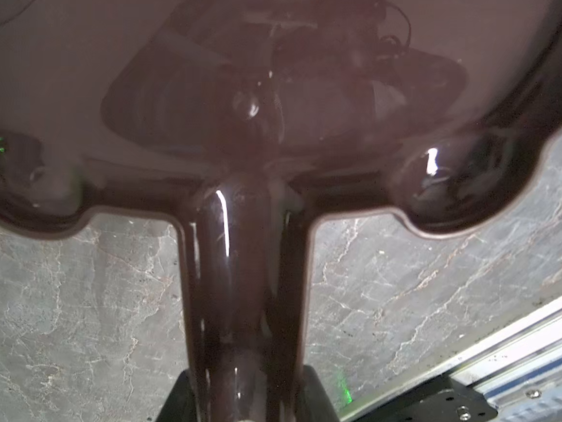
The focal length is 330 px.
**Question:** Need depth of the point at [30, 282] from the camera. [inches] Answer in JSON.
**Answer:** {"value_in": 7.6}

**Question:** How far from the camera would you say the point at [407, 320] is (inches)? Answer in JSON.
**Answer:** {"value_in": 9.1}

**Question:** distance the point at [407, 320] and the point at [30, 282]
[inches] Answer in JSON.
**Answer:** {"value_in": 9.7}

**Question:** What is the direct line distance between the point at [150, 257] and the point at [54, 380] (inches)? Answer in JSON.
**Answer:** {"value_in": 6.8}

**Question:** Does the point at [35, 260] lie farther from the camera than the point at [191, 350]? Answer in JSON.
**Answer:** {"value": true}

